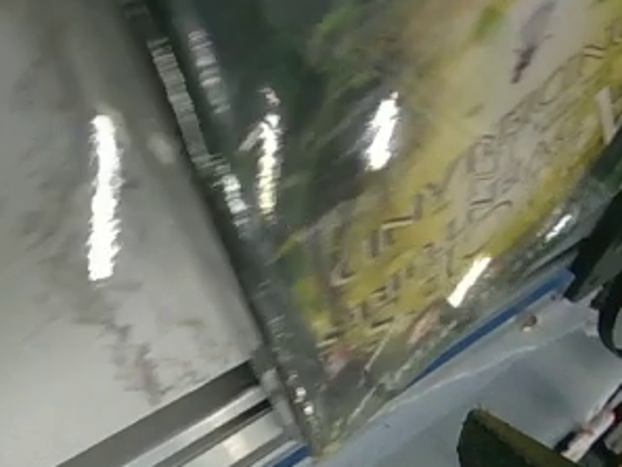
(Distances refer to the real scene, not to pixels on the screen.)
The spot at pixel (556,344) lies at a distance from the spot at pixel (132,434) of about 33.5 cm.
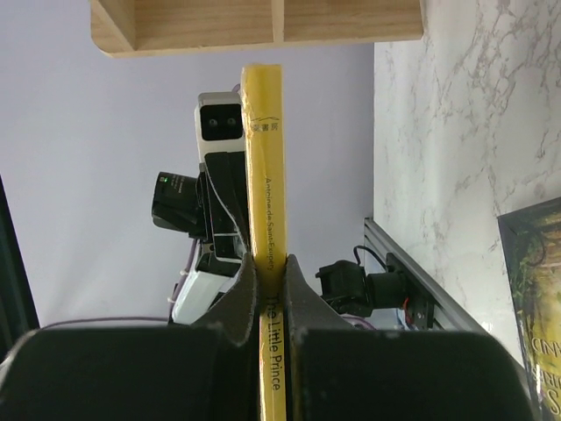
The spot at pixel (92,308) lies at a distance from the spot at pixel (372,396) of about 109.5 cm.
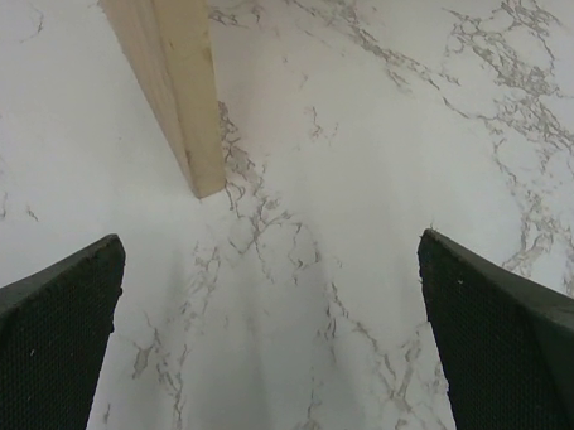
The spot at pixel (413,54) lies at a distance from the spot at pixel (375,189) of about 8.8 cm.
